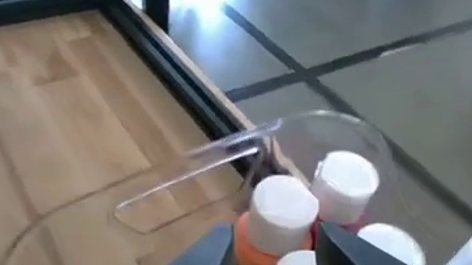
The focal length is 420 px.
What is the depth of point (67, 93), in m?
0.346
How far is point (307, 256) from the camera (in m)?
0.152
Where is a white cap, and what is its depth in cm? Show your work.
Position in the image: (346, 176)
Endpoints: (314, 174), (368, 201)
Apparent span = sqrt((368 - 314)^2 + (201 - 174)^2) = 60 px
True span ≈ 2.5 cm
Depth = focal length * true span / apparent span = 420 * 2.5 / 60 = 17.5 cm
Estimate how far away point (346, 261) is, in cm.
8.3
